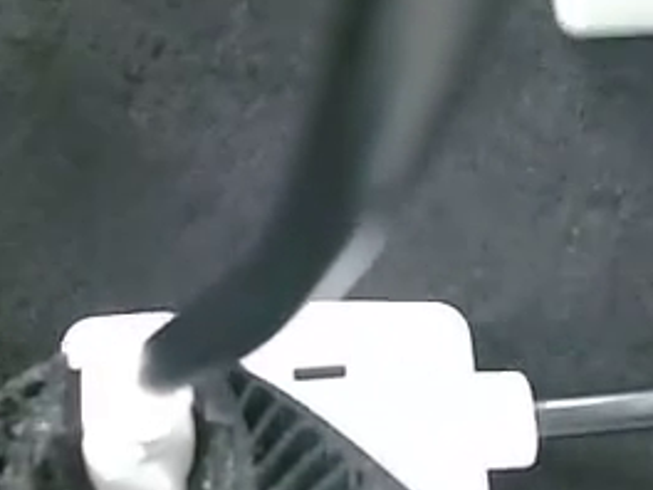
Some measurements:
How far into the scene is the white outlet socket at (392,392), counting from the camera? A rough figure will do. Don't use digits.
Fourteen centimetres.

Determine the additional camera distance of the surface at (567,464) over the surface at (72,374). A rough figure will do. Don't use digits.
Three centimetres.

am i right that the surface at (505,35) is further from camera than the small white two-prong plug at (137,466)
Yes.

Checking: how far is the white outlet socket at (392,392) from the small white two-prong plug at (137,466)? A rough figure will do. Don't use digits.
Three centimetres.

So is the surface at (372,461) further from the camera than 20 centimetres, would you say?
No.

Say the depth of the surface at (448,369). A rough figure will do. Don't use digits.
Fourteen centimetres.

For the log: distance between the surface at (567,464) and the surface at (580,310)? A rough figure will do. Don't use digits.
Two centimetres.

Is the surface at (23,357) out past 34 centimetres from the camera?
No.

